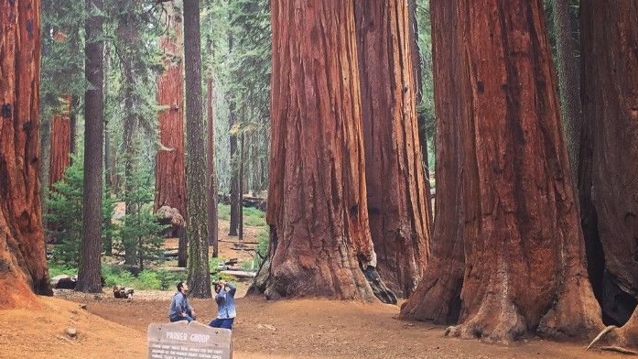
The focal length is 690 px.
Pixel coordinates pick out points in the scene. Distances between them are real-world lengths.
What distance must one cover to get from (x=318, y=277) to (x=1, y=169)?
593 cm

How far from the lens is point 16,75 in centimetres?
709

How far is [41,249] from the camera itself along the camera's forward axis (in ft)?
23.6

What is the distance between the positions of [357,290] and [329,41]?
4298mm

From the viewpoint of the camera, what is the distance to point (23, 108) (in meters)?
7.15

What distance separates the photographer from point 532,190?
8.28 meters

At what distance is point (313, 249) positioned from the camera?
11.7 meters

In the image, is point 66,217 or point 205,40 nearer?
point 66,217

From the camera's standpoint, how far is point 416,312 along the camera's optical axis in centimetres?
962

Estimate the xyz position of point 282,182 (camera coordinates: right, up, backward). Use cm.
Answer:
(-65, -5, -1227)

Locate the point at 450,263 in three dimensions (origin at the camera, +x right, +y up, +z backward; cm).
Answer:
(174, -111, -953)

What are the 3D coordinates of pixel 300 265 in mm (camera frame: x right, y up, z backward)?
(-315, -1419, -11657)

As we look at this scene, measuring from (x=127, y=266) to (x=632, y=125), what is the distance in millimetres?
13799

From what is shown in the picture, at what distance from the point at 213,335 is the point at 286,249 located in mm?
7067

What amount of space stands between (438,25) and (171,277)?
31.4 ft

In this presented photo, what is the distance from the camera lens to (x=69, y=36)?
1450 centimetres

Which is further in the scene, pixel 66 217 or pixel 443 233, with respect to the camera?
pixel 66 217

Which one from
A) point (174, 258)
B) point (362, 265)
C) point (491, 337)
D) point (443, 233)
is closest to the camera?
point (491, 337)

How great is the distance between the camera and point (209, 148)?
23300mm

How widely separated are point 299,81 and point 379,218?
301cm

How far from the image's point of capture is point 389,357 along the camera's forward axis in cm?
744

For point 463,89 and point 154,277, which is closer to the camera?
point 463,89

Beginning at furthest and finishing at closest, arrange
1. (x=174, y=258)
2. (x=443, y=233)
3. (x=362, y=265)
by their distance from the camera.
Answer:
(x=174, y=258), (x=362, y=265), (x=443, y=233)
